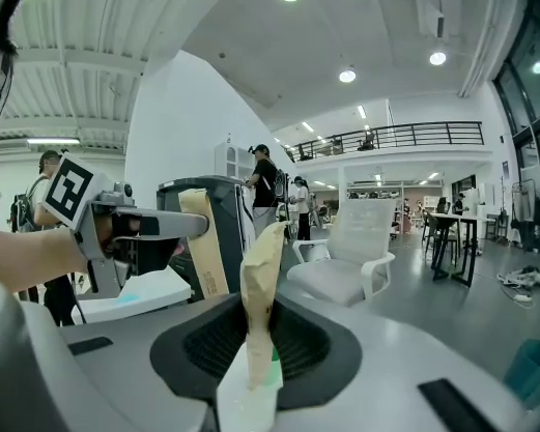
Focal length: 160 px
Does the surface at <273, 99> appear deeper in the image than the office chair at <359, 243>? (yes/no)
Yes

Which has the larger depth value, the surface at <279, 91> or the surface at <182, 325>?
The surface at <279, 91>

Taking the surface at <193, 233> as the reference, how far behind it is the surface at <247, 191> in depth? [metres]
About 1.16 m

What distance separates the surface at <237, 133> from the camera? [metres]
About 2.70 m

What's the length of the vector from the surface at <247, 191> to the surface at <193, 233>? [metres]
About 1.19 m

